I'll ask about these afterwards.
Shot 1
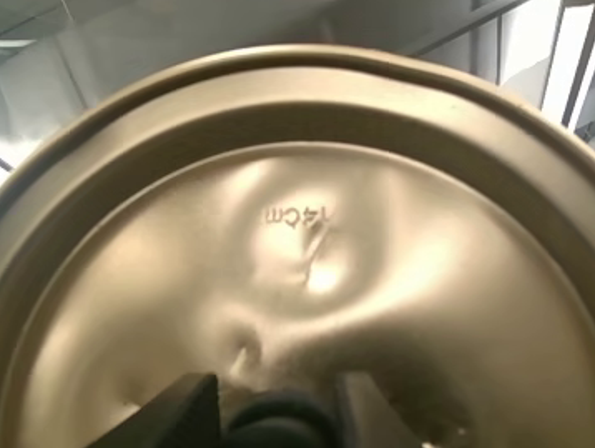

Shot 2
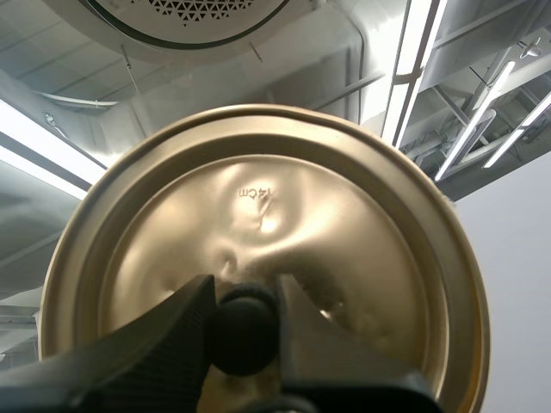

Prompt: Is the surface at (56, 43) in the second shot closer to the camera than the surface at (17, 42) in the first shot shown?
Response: yes

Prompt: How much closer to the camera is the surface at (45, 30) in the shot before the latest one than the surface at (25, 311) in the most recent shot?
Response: 3.2 ft

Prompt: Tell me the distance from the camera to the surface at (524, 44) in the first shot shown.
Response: about 7.5 ft

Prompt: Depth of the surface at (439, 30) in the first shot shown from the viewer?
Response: about 7.0 ft

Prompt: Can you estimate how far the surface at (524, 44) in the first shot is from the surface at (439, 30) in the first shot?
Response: about 1.2 ft

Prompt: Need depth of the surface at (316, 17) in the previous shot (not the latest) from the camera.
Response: about 6.4 ft

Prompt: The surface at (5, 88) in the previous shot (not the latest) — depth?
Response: about 6.1 ft

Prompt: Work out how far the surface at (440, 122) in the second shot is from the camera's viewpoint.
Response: about 11.0 ft

